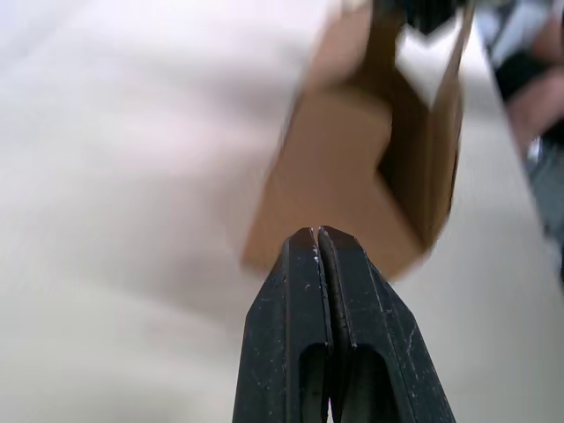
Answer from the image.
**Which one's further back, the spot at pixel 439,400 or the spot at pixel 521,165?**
When the spot at pixel 439,400 and the spot at pixel 521,165 are compared by camera distance, the farther is the spot at pixel 521,165.

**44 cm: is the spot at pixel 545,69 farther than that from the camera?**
yes

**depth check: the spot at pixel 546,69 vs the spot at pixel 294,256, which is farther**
Between the spot at pixel 546,69 and the spot at pixel 294,256, the greater distance from the camera belongs to the spot at pixel 546,69.

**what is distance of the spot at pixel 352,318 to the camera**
In this image, the depth of the spot at pixel 352,318 is roughly 5.9 cm.

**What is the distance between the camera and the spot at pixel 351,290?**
In camera coordinates, the spot at pixel 351,290 has a depth of 6.4 cm.

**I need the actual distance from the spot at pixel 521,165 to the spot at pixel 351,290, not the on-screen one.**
The spot at pixel 521,165 and the spot at pixel 351,290 sit about 34.7 cm from each other.

